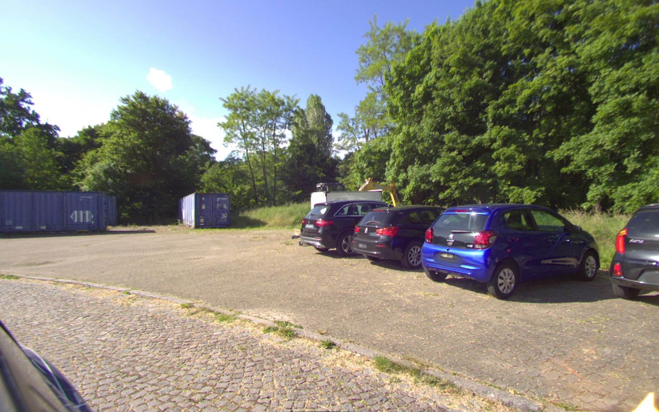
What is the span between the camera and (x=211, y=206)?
25166 mm

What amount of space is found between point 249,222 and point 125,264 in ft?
54.7

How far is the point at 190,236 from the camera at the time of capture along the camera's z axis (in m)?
20.3

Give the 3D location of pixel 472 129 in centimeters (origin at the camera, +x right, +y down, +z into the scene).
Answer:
(968, -476, 2237)

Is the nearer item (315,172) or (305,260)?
(305,260)

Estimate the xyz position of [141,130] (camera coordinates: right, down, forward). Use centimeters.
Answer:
(-2011, -790, 3767)

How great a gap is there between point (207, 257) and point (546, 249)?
32.2ft

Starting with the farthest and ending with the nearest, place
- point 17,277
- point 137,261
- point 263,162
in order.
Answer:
point 263,162
point 137,261
point 17,277

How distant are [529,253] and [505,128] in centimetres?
2069

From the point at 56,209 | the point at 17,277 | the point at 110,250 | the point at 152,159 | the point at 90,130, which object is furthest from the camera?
the point at 90,130

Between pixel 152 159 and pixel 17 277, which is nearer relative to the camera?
pixel 17 277

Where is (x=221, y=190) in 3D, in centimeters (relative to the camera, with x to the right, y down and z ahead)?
(-1627, -219, 5406)

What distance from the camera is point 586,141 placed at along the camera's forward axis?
52.5ft

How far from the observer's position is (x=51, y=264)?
10.7m

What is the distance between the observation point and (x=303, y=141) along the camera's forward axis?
1732 inches

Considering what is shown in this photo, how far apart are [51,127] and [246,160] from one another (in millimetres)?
46638

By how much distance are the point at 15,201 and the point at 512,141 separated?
28820 millimetres

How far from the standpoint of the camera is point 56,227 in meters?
21.1

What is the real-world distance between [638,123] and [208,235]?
21.7 m

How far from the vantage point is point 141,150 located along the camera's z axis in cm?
3544

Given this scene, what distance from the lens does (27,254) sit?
13.0 m

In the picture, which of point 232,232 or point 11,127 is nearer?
point 232,232

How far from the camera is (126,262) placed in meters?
10.6
